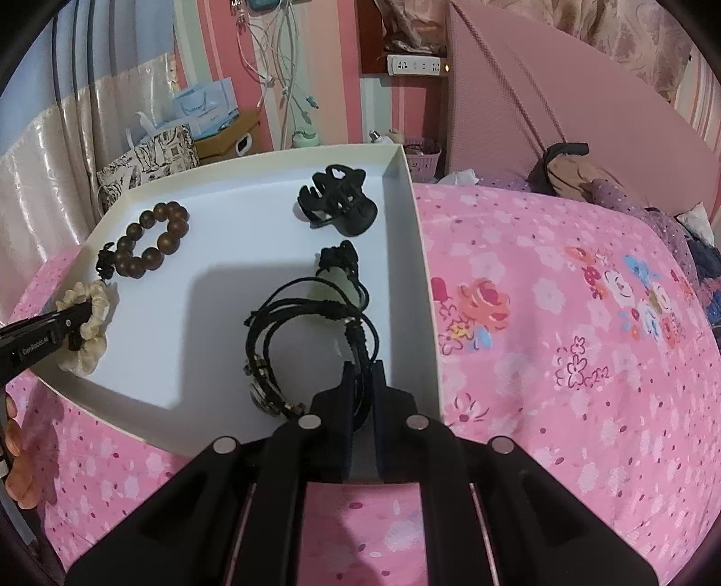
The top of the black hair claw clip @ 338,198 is 4.2 centimeters above the bed.
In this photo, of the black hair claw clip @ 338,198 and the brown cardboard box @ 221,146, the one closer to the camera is the black hair claw clip.
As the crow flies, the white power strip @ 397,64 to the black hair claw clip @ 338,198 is 66.4 centimeters.
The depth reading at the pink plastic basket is 72.5 centimeters.
